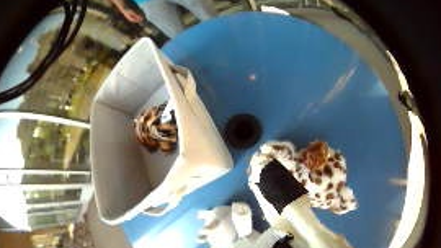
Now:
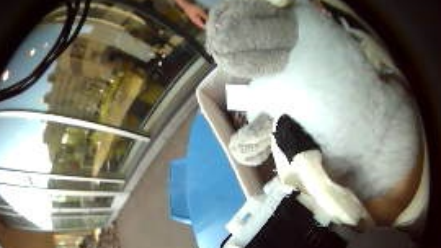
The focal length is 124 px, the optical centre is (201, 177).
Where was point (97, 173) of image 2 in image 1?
[67, 166]
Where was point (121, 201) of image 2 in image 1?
[89, 193]
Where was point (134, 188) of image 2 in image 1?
[102, 180]
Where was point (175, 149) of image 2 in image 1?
hidden
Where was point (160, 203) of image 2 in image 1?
hidden
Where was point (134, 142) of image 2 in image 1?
hidden
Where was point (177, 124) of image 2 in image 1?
hidden
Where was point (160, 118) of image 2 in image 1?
hidden
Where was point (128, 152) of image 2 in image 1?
hidden
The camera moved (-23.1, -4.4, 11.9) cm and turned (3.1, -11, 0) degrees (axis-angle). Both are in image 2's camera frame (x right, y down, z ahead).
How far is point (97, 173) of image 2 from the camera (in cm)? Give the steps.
Match in image 1: (67, 166)
Lens distortion: too large to triangulate
Estimated depth ≈ 179.5 cm
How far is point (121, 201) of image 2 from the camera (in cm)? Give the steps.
Match in image 1: (89, 193)
Lens distortion: too large to triangulate
Estimated depth ≈ 259.5 cm
